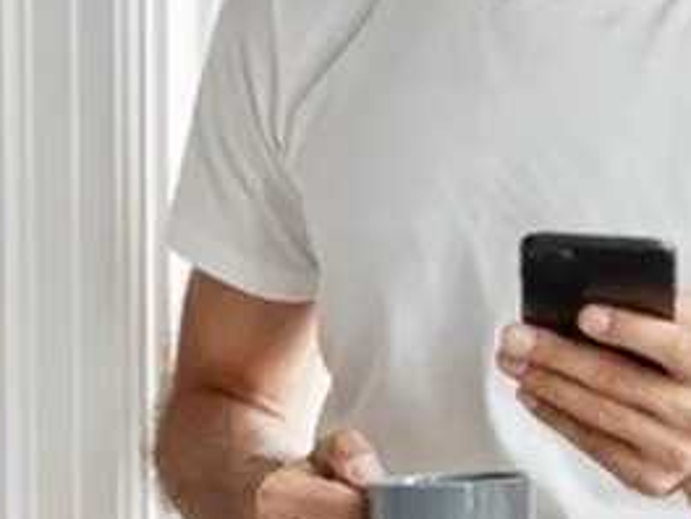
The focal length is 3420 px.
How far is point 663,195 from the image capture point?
216cm

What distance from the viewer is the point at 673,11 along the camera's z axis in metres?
2.17

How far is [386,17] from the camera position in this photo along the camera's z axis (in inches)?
89.5

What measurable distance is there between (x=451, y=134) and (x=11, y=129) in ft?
1.42

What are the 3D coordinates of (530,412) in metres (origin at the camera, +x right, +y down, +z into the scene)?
(0.12, 0.10, 2.15)

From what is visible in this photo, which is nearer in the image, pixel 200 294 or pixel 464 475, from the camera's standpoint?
pixel 464 475

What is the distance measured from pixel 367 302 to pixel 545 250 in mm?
367

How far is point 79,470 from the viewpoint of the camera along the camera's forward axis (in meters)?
2.52

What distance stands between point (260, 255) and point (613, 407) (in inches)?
19.4

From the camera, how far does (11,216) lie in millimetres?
2519

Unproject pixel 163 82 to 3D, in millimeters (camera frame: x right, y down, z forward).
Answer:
(-131, -128, 2479)

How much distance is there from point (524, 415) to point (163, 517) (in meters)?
0.40

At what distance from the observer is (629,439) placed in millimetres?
1943

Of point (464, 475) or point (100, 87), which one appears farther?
point (100, 87)

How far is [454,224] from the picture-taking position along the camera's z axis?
2.22 m

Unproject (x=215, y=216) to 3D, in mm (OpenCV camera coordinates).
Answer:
(-89, -30, 2367)

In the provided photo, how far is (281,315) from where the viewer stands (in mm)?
2403

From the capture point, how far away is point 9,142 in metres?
2.52

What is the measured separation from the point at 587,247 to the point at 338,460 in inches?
11.4

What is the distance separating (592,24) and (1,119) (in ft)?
1.75
